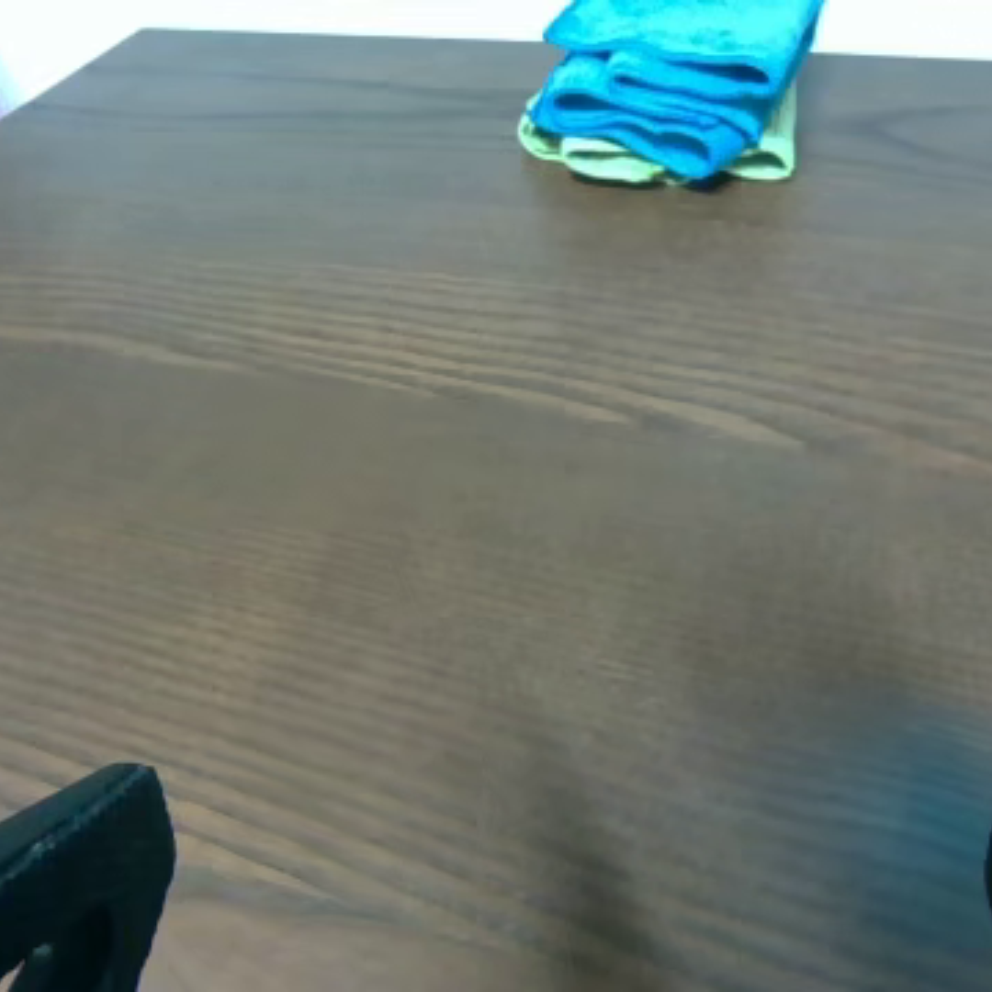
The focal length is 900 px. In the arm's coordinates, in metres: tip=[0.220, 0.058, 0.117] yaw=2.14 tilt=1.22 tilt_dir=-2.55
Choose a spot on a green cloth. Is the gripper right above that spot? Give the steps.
Green cloth: at (593, 155)
Where the gripper would land: below the picture
Gap right in the picture ≈ 0.004 m
Gap up in the picture ≈ 0.382 m
Picture right, in the arm's axes = (cos(yaw), sin(yaw)) = (cos(2.14), sin(2.14)) = (-0.539, 0.842)
Picture up, in the arm's axes = (-sin(yaw), cos(yaw)) = (-0.842, -0.539)
Move = gap right × picture right + gap up × picture up = 0.004 × (-0.539, 0.842) + 0.382 × (-0.842, -0.539) = (-0.324, -0.203) m
Target = tip + move = (0.220, 0.058) + (-0.324, -0.203) = (-0.104, -0.145) m
Length of the move = √((-0.324)² + (-0.203)²) = 0.382 m
Lined up (within 0.02 m)? 0.382 ≥ 0.02, so no
